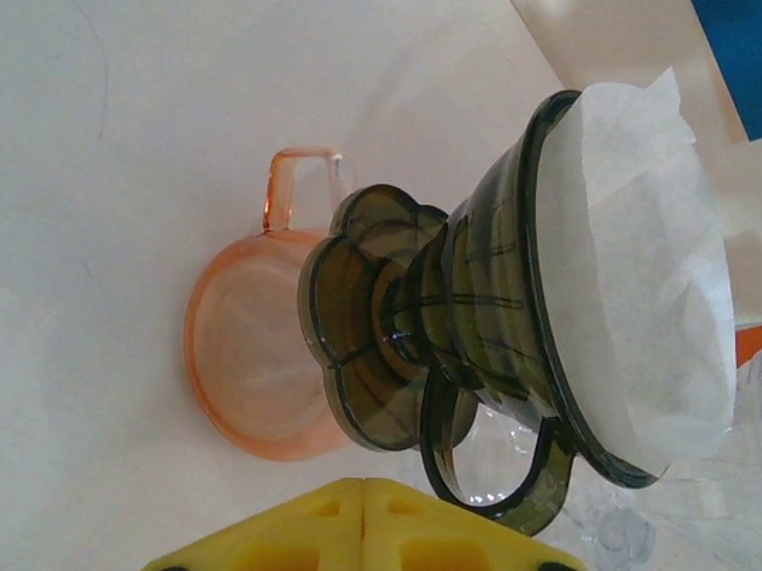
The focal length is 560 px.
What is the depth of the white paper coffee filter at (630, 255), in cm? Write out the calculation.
True size ≈ 8.9 cm
Endpoints: (600, 83), (668, 461)
Size in the image = √((668 − 600)² + (461 − 83)²) = 384 px
Depth = focal length × true size / size in the image = 560 × 8.9 / 384 = 13.0 cm
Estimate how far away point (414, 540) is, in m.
0.071
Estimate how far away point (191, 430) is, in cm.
23.2
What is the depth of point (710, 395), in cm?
14.6
